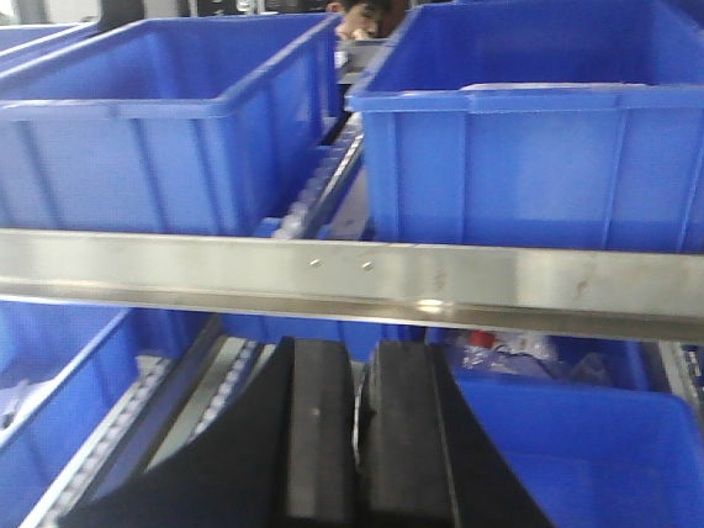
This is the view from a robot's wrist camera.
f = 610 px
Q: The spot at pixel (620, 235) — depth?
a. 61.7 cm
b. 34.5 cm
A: a
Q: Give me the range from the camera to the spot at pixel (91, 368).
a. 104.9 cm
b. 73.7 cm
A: a
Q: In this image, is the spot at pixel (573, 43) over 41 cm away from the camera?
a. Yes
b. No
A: a
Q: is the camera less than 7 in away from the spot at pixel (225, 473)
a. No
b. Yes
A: b
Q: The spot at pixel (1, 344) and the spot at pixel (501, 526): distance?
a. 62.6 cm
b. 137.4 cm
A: b
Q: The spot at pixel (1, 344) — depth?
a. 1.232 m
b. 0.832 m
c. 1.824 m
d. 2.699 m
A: a
